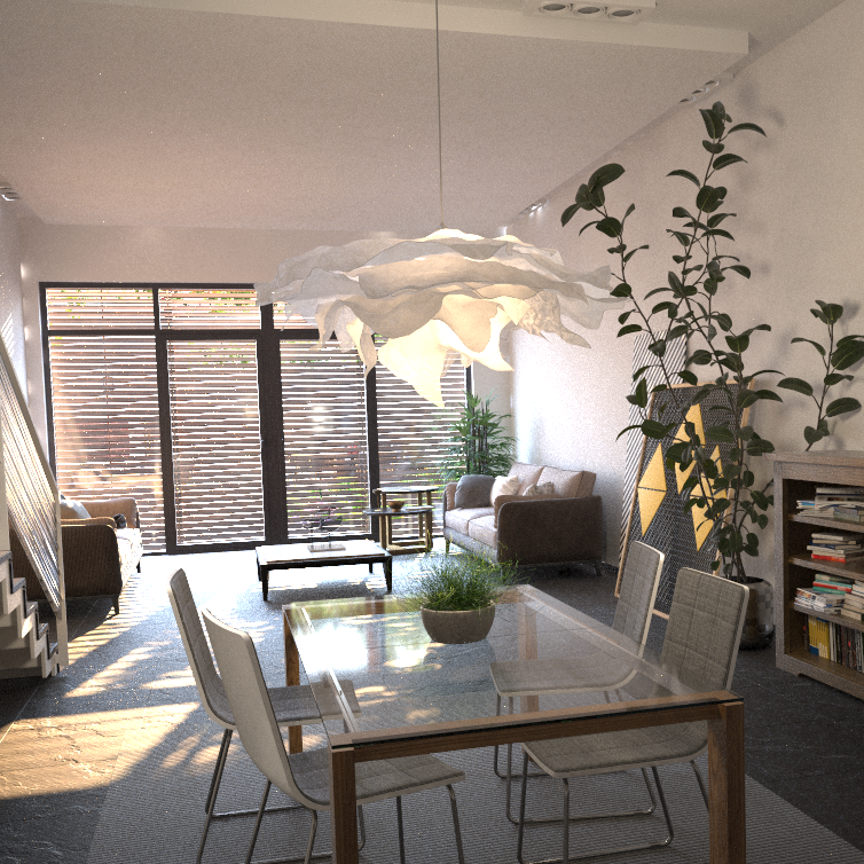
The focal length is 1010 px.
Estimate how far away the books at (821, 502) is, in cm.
530.5
